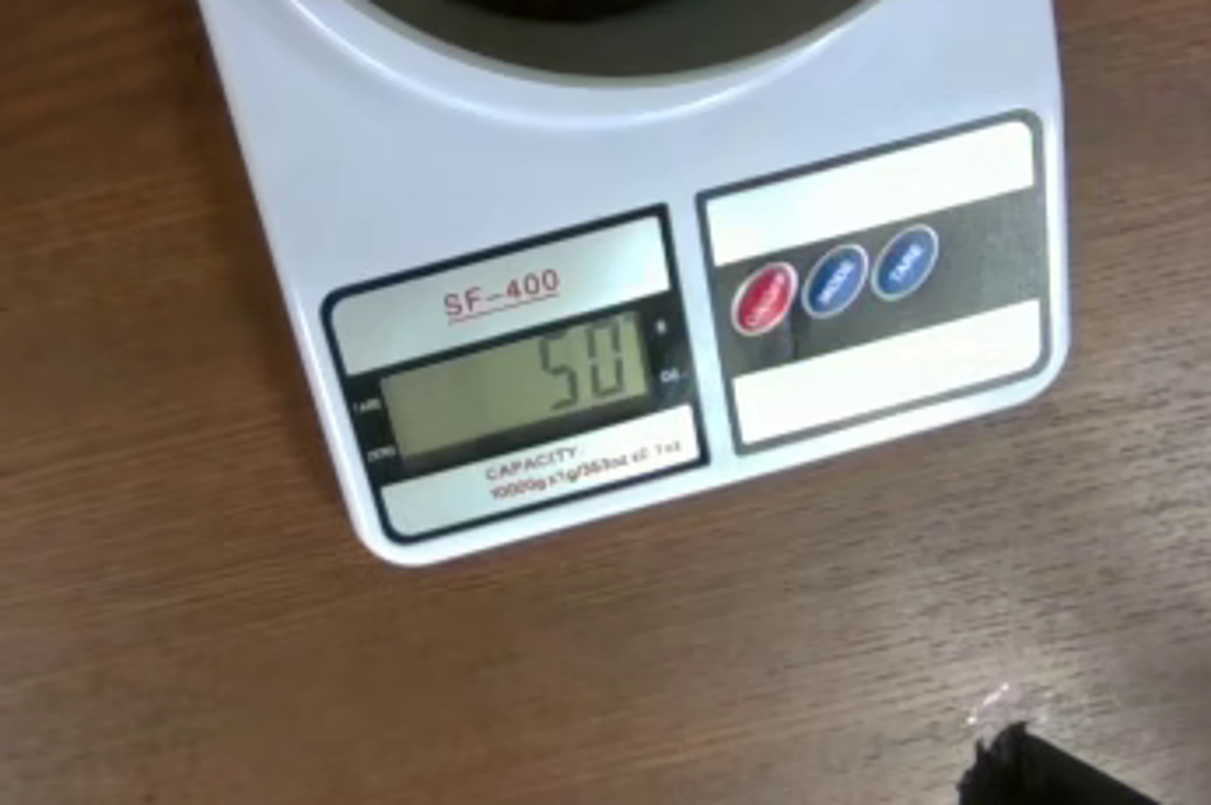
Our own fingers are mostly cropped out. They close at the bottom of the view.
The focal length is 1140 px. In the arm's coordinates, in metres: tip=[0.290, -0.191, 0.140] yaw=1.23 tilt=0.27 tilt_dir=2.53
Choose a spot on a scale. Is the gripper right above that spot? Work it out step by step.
Scale: pixel (670, 253)
Spot straight below the gripper: (397, 425)
Gap right in the picture ≈ 0.053 m
Gap up in the picture ≈ 0.034 m
Picture right, in the arm's axes = (cos(yaw), sin(yaw)) = (cos(1.23), sin(1.23)) = (0.334, 0.942)
Picture up, in the arm's axes = (-sin(yaw), cos(yaw)) = (-0.942, 0.334)
Move = gap right × picture right + gap up × picture up = 0.053 × (0.334, 0.942) + 0.034 × (-0.942, 0.334) = (-0.014, 0.061) m
Target = tip + move = (0.290, -0.191) + (-0.014, 0.061) = (0.276, -0.130) m
Length of the move = √((-0.014)² + 0.061²) = 0.063 m
Lined up (within 0.02 m)? 0.063 ≥ 0.02, so no
